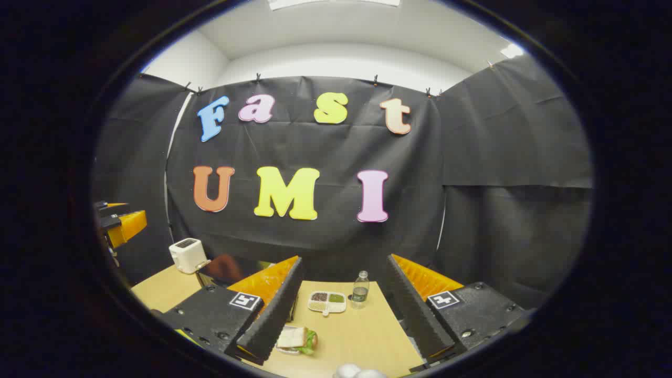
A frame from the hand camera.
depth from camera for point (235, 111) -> Approximately 84 centimeters.
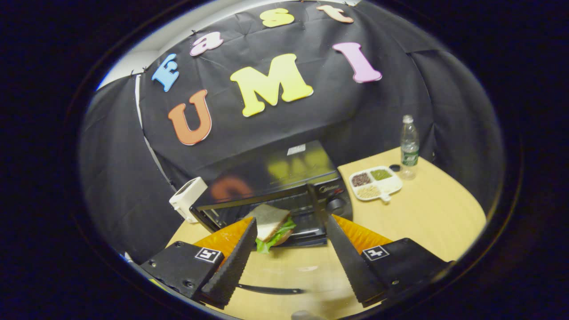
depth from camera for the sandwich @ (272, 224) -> Approximately 31 centimeters.
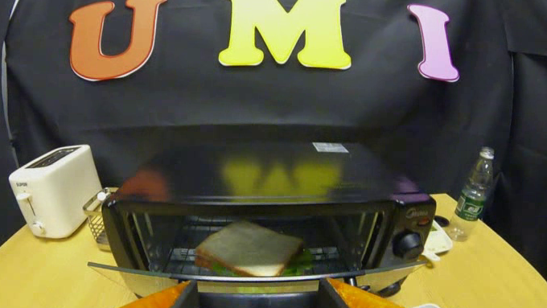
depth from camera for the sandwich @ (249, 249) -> Approximately 30 centimeters.
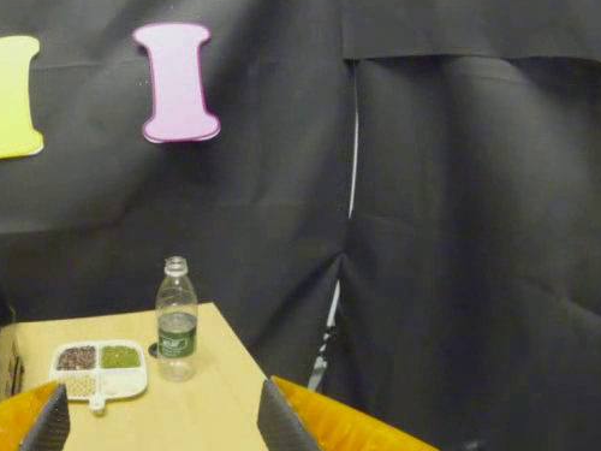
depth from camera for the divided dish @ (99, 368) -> Approximately 51 centimeters.
